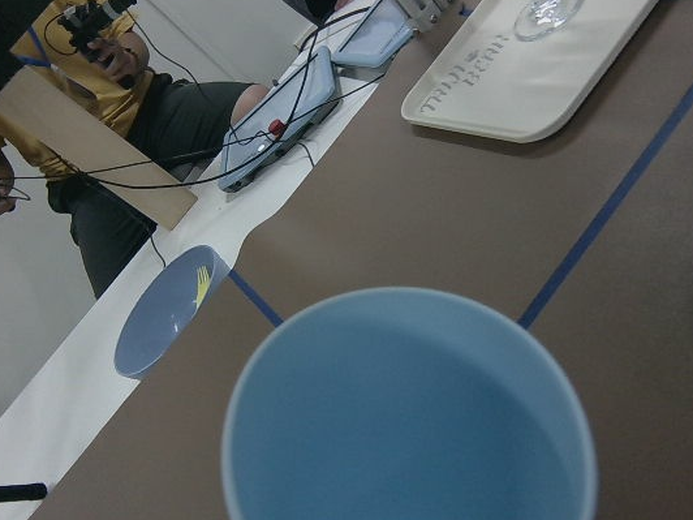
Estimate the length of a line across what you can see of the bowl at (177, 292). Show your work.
True size ≈ 19.4 cm
Edges: (116, 369), (212, 249)
Apparent size = sqrt((212 - 116)^2 + (369 - 249)^2) = 154 px
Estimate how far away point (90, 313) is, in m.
1.281
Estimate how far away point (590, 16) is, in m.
0.517
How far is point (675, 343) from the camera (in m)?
0.307
